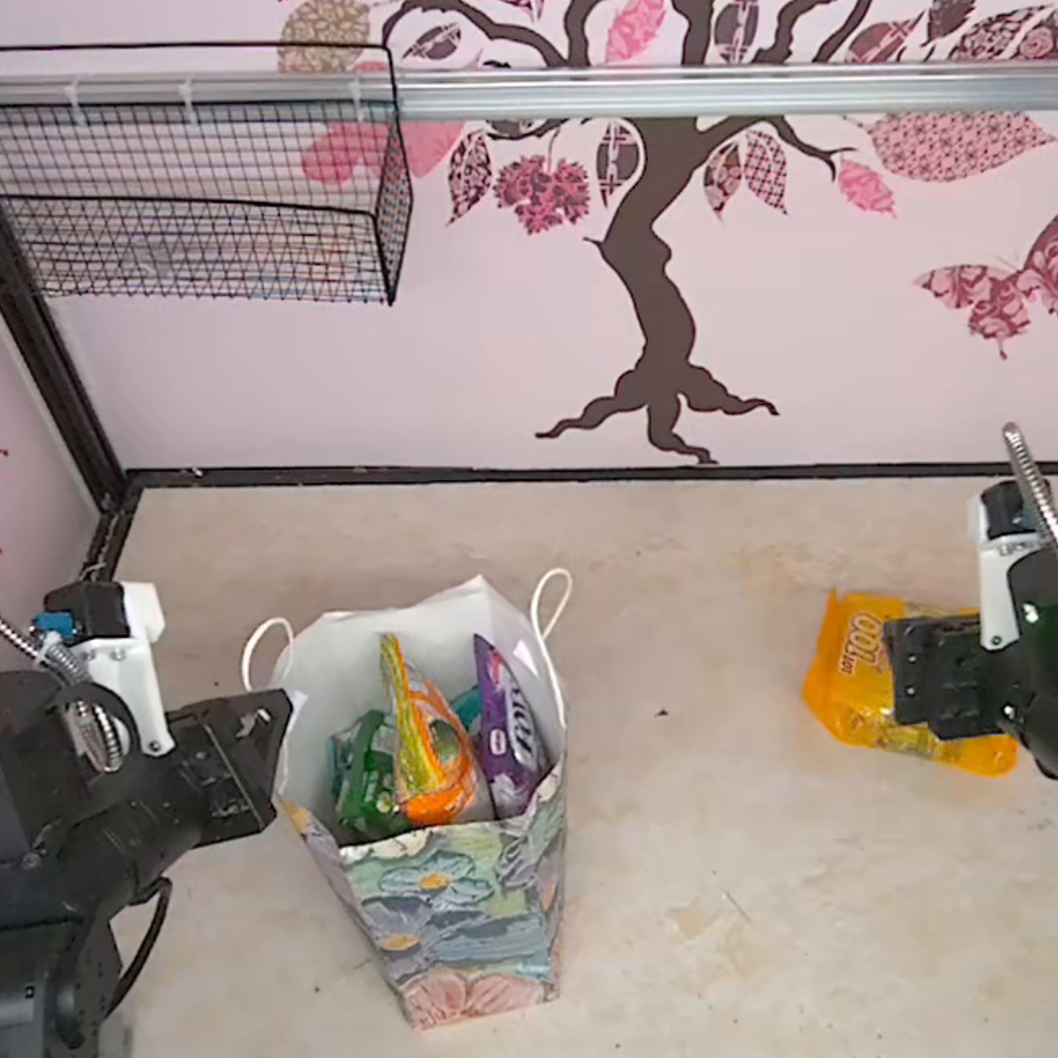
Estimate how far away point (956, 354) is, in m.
1.184
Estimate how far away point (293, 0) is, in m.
0.899
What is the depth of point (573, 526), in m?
1.201
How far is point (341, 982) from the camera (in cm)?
88.9
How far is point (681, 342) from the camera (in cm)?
116.8
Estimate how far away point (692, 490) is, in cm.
123.0
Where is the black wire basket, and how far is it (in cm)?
(69, 165), 95.6 cm
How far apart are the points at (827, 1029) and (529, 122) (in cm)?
76.2
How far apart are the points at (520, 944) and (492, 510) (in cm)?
52.5
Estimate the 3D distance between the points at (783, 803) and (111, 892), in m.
0.598
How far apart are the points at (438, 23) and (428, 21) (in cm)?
0.8
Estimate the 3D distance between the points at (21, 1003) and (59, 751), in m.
0.103
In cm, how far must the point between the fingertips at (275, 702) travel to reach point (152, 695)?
11.0
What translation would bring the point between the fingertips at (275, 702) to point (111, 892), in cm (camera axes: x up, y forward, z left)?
-6.9, -15.7, 2.8
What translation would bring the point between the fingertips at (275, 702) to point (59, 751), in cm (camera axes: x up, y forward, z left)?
-0.1, -19.2, 3.4
